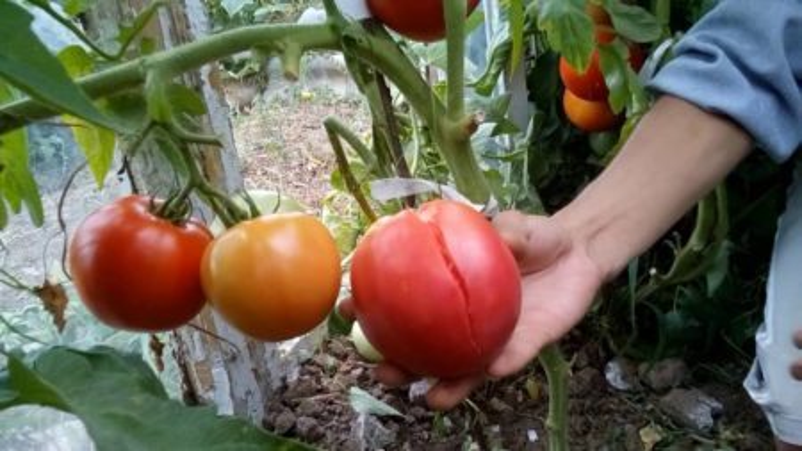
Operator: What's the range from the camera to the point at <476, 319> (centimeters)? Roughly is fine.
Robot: 78
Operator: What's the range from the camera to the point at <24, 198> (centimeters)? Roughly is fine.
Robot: 85
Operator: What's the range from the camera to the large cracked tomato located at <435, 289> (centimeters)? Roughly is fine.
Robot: 78
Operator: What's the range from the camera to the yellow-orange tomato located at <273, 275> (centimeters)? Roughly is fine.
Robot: 77
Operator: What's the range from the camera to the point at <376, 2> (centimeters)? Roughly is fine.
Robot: 85
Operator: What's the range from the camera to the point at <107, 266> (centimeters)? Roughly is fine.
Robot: 79
